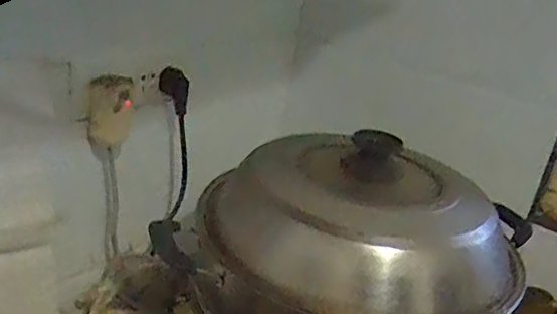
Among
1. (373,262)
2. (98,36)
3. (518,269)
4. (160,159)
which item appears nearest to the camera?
(373,262)

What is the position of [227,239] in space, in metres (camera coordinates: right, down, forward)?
(-0.055, 0.089, 0.641)

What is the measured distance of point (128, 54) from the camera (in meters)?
1.11

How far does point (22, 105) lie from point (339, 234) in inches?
15.19

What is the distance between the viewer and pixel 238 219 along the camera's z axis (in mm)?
645

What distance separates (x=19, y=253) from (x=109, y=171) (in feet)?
0.49

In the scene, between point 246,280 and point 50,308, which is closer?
point 246,280

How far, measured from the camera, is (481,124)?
1.15m

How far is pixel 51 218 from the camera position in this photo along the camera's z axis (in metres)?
0.75

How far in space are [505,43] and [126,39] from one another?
26.38 inches

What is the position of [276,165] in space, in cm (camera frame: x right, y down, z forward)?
(-0.2, 0.9, 65.2)

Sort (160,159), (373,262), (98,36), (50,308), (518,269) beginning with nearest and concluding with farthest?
(373,262), (518,269), (50,308), (160,159), (98,36)

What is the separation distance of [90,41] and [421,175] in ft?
2.27

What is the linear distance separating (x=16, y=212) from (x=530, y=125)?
2.682 feet

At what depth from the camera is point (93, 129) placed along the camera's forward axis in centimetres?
74.8

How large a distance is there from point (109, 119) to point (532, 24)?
61.3 centimetres

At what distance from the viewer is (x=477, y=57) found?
1.05 m

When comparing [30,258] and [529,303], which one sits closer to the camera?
[30,258]

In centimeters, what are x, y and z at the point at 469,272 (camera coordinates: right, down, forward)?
(19.3, 11.7, 60.1)

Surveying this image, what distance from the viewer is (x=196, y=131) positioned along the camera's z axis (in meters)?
1.13

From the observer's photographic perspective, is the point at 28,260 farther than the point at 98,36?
No

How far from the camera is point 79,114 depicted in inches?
28.99

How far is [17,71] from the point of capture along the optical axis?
2.146ft
